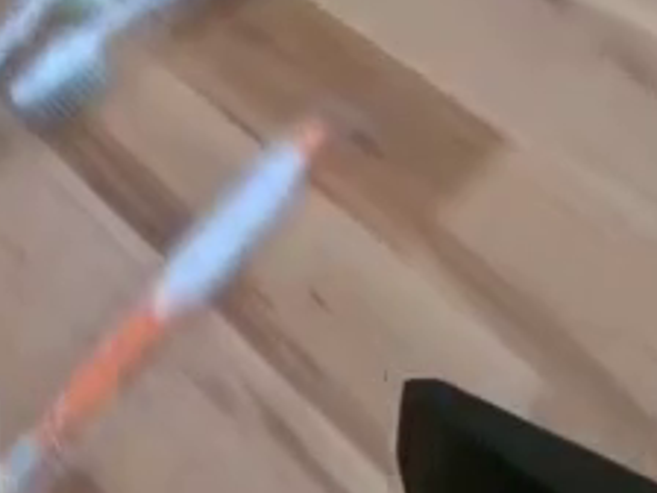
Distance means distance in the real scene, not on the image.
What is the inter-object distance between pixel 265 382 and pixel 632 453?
8.7 cm

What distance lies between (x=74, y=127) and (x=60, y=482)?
11.2 centimetres

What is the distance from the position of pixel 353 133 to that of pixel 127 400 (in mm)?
98

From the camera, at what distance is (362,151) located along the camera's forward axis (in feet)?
0.895

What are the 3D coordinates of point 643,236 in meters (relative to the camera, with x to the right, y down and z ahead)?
(0.073, -0.002, 0.250)

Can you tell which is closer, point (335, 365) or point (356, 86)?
point (335, 365)

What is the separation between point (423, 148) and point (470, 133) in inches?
0.49

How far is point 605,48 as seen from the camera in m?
0.270

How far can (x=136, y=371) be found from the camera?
10.29 inches

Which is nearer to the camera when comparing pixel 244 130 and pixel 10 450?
pixel 10 450

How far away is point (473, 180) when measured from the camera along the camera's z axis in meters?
0.264

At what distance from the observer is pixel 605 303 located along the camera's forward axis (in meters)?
0.245

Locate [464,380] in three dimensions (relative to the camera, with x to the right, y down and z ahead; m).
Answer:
(0.032, 0.033, 0.245)

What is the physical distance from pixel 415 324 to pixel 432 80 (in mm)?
71

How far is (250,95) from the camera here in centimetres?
28.7

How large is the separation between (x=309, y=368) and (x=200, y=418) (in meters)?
0.032

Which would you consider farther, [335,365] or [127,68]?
[127,68]

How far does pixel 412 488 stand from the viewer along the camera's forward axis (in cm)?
10.7

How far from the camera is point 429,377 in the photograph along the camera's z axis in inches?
9.72

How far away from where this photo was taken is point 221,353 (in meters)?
0.259

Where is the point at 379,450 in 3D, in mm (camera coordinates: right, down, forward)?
(11, 50, 242)
